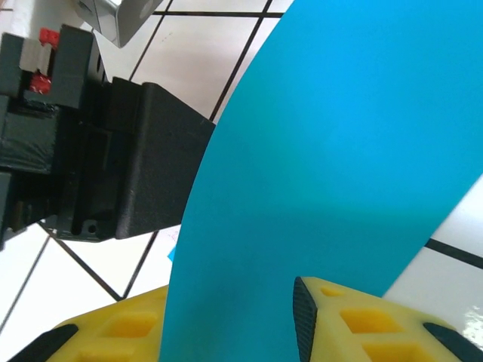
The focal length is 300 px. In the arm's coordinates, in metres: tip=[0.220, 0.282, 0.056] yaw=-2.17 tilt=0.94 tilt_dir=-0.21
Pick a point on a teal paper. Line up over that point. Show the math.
Teal paper: at (346, 147)
Going straight down, the gripper lands at: (296, 296)
Offset right in the picture ≈ 0.031 m
Offset up in the picture ≈ 0.062 m
Picture right, in the arm's axes = (cos(yaw), sin(yaw)) = (cos(-2.17), sin(-2.17)) = (-0.564, -0.826)
Picture up, in the arm's axes = (-sin(yaw), cos(yaw)) = (0.826, -0.564)
Move = offset right * picture right + offset up * picture up = 0.031 * (-0.564, -0.826) + 0.062 * (0.826, -0.564) = (0.034, -0.061) m
Goal = tip + move = (0.220, 0.282) + (0.034, -0.061) = (0.254, 0.221) m
Distance to move = sqrt(0.034^2 + (-0.061)^2) = 0.070 m
Lined up already (within 0.02 m)? 0.070 >= 0.02, so no
